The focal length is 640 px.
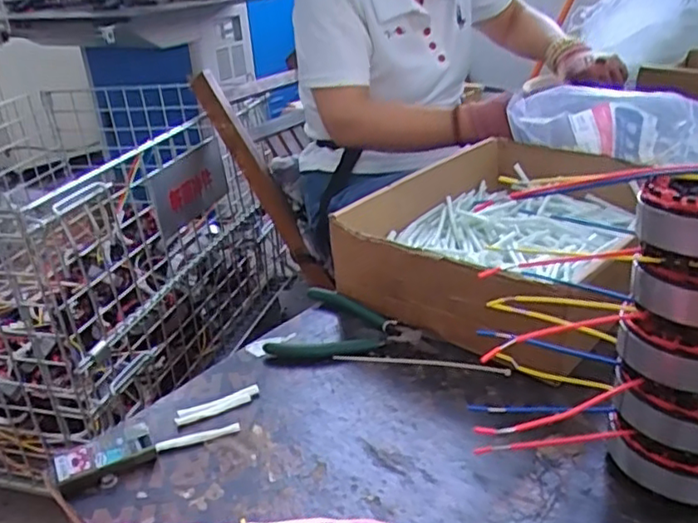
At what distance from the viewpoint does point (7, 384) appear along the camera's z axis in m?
0.989

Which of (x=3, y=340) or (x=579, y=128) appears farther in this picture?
(x=3, y=340)

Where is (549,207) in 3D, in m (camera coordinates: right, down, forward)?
(0.228, -0.062, 0.732)

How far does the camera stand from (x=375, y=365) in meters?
0.543

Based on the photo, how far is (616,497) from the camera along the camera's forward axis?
412 millimetres

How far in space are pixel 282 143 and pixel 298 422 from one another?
0.936 metres

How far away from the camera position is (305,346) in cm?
56.5

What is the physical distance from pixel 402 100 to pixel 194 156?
17.13 inches

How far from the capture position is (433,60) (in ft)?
3.518

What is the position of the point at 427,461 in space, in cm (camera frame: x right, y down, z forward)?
(5.4, 13.9, 44.3)

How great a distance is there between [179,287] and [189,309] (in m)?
0.074

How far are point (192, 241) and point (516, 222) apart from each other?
745 millimetres

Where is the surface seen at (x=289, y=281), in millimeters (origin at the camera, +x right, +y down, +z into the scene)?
(-155, 53, 1653)

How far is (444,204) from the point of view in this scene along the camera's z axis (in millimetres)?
722

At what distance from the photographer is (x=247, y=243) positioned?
1449 mm

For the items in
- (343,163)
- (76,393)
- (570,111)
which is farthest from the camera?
(343,163)

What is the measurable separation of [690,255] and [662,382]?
3.21 inches

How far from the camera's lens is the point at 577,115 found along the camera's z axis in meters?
0.765

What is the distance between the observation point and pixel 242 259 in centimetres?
142.9

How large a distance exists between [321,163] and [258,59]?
2.919 ft

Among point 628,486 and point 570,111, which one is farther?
point 570,111

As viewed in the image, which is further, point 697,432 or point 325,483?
point 325,483

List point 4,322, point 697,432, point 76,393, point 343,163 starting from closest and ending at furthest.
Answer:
point 697,432 < point 76,393 < point 343,163 < point 4,322
